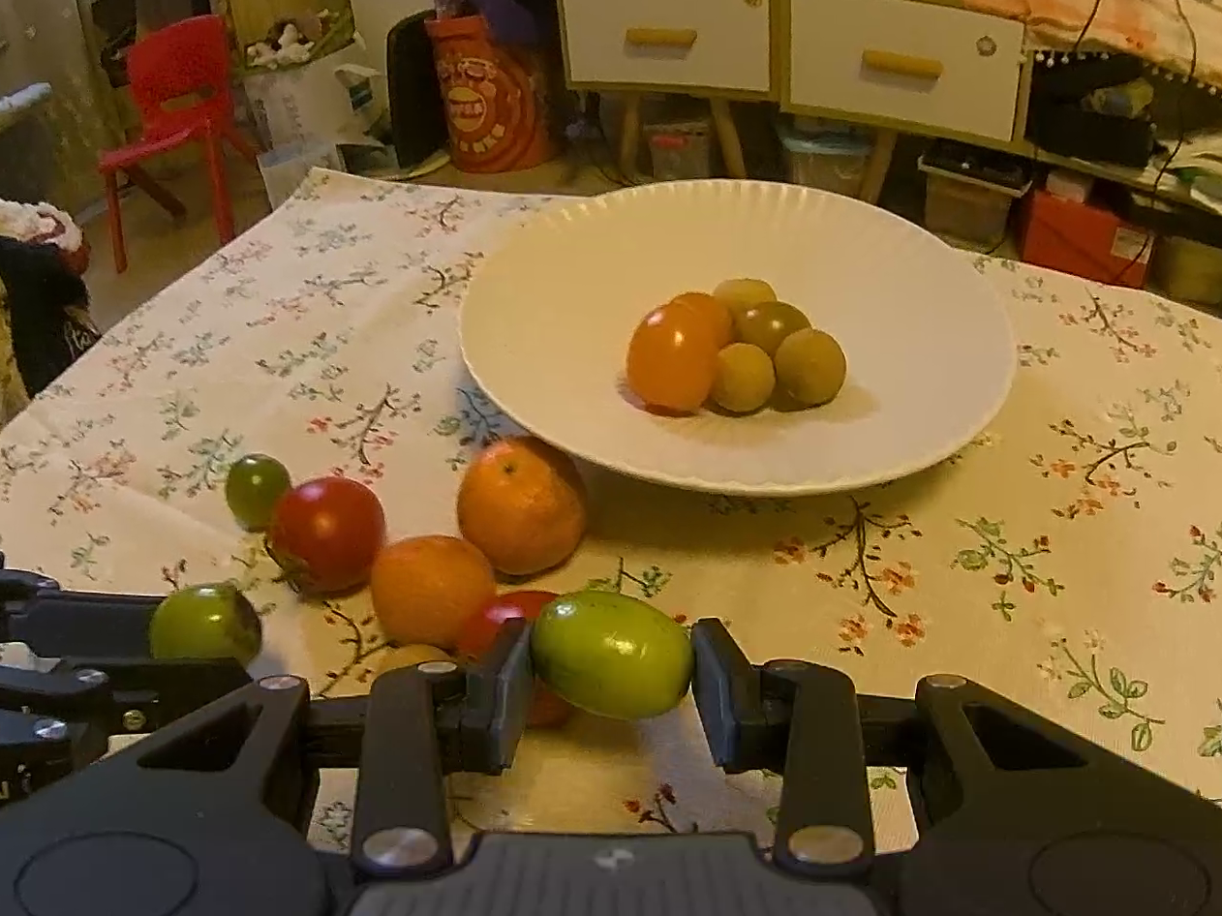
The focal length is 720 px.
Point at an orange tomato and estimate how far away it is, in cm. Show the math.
Pixel: (674, 356)
Edge pixels: (662, 408), (681, 306)
Size in pixels = sqrt((681 - 662)**2 + (408 - 306)**2) = 104 px
Actual size ~ 3.6 cm
Distance from the camera = focal length * actual size / size in pixels = 720 * 3.6 / 104 = 24.9 cm
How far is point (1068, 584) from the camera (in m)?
0.199
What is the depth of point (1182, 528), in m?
0.204
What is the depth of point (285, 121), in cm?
139.5
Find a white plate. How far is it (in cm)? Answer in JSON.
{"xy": [907, 390], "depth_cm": 24.6}
